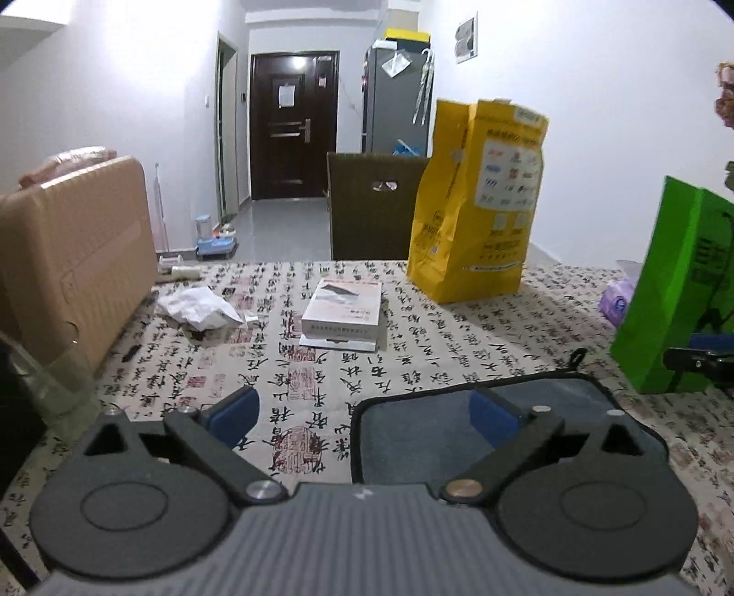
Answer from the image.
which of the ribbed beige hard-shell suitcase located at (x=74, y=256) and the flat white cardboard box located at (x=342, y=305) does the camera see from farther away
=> The flat white cardboard box
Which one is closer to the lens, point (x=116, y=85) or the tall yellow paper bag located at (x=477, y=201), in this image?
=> The tall yellow paper bag located at (x=477, y=201)
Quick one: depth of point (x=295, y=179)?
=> 4.41 m
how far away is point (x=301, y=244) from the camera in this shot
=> 3.00 m
